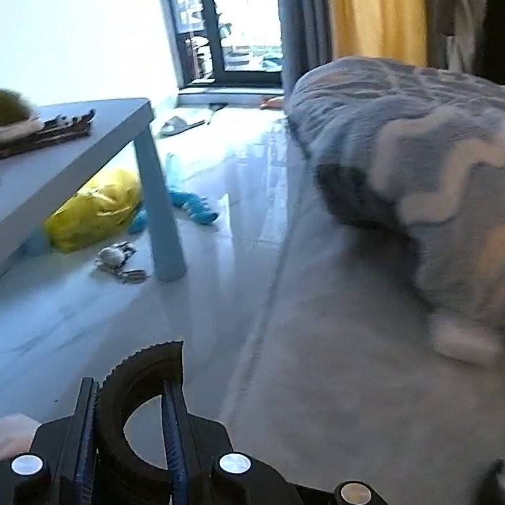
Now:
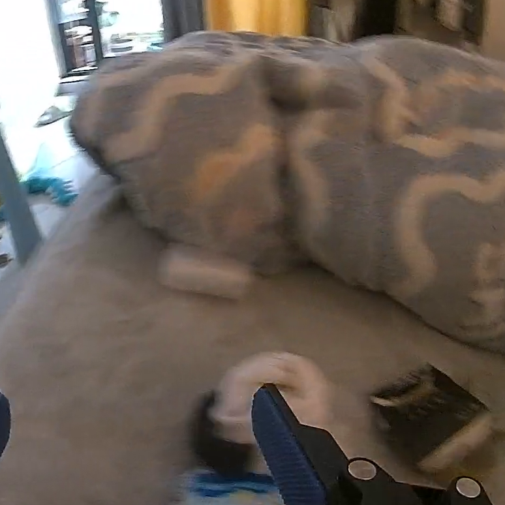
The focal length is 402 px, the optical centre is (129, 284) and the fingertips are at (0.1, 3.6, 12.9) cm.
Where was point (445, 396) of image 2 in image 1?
out of view
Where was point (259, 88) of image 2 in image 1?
out of view
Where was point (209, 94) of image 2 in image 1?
[497, 166]
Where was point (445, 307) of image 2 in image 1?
out of view
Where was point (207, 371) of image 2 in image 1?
[474, 439]
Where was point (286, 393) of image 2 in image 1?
out of view
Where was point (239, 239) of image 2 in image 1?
[498, 309]
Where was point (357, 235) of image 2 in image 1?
out of view
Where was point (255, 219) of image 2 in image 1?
out of view
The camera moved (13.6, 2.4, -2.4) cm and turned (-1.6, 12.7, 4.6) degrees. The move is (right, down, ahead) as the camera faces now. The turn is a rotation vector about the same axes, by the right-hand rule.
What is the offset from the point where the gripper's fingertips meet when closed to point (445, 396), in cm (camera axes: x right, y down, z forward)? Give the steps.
In image 1: out of view, so can't triangulate
Depth by eye ≈ 17.0 cm
Right of the camera ≈ 18.1 cm
Down from the camera ≈ 6.4 cm
Offset = (right, down, depth) - fingertips = (18.1, 6.4, 17.0) - (0.1, 3.6, 12.9) = (18.0, 2.8, 4.1) cm
Between the fingers? no
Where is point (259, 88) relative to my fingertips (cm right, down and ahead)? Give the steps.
In image 1: out of view, so can't triangulate
Depth by eye ≈ 24.2 cm
Right of the camera ≈ 8.9 cm
Down from the camera ≈ -13.5 cm
Offset = (right, down, depth) - fingertips = (8.9, -13.5, 24.2) - (0.1, 3.6, 12.9) = (8.8, -17.1, 11.3) cm
Between the fingers? no
